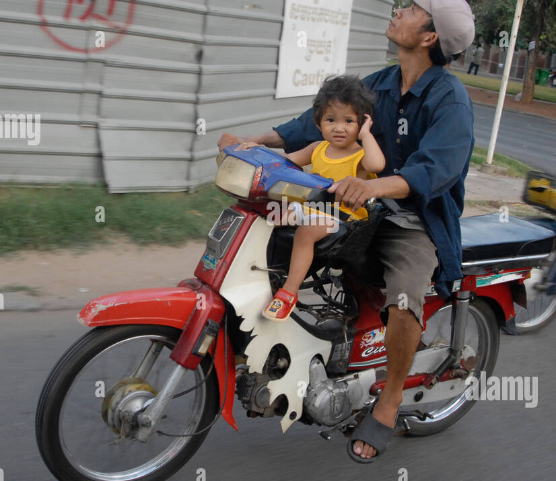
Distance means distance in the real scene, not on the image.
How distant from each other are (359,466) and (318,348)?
2.36 ft

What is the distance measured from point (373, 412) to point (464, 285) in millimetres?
789

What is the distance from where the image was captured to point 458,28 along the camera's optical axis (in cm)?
343

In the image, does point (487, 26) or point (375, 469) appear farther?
point (487, 26)

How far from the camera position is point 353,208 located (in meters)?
3.10

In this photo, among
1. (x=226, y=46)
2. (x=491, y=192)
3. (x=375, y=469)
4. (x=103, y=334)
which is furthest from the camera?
(x=491, y=192)

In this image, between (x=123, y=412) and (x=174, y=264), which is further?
(x=174, y=264)

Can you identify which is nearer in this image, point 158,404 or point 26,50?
point 158,404

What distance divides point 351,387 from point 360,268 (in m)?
0.53

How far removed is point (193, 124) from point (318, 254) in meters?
4.66

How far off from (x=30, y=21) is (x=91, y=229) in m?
1.79

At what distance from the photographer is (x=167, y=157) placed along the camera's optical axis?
25.0ft

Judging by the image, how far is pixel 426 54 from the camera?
360 centimetres

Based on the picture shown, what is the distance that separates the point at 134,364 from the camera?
320cm

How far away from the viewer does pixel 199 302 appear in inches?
124

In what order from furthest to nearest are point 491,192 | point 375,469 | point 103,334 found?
point 491,192 > point 375,469 > point 103,334

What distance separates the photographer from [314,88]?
1095cm

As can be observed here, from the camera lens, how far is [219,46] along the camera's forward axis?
7968 millimetres

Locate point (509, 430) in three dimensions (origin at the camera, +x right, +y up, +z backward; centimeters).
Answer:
(121, -100, -428)

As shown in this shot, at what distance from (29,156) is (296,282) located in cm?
441

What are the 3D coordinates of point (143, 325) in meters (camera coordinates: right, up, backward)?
(-0.51, -0.32, -3.11)

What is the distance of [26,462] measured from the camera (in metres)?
3.46

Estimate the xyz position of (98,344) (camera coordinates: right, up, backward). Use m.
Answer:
(-0.65, -0.38, -3.00)
